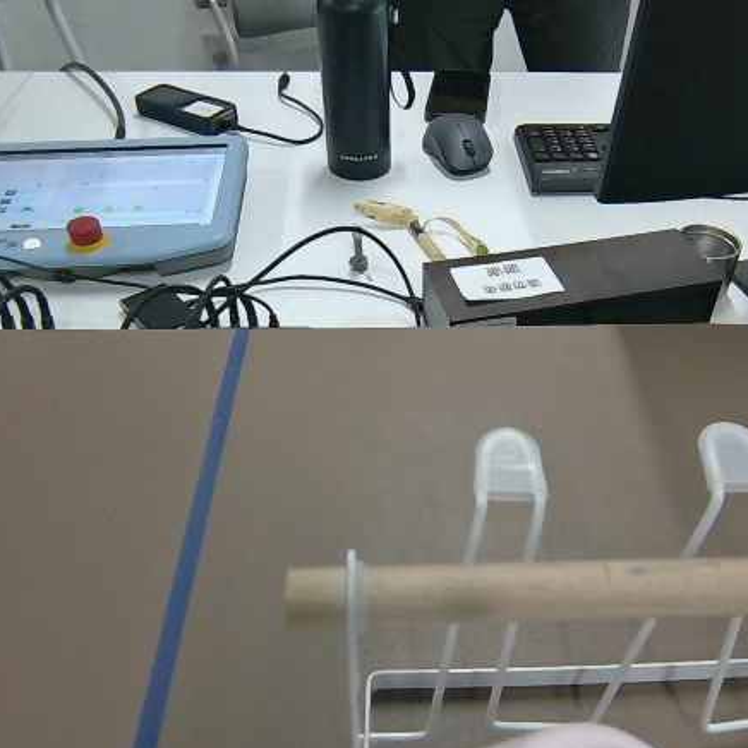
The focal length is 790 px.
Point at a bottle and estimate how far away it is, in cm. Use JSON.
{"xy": [350, 24], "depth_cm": 76.0}
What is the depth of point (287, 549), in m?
0.394
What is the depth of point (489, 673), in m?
0.336
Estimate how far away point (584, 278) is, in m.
0.630
